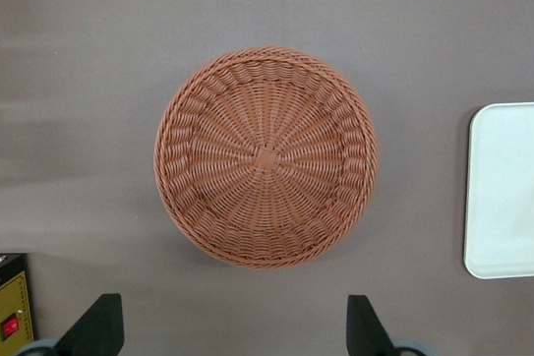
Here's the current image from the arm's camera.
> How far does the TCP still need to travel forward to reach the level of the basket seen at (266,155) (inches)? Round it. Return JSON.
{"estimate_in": 15}
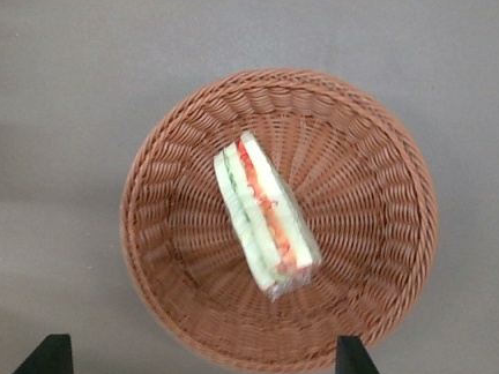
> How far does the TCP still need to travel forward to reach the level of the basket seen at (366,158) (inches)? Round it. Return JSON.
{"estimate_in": 11}
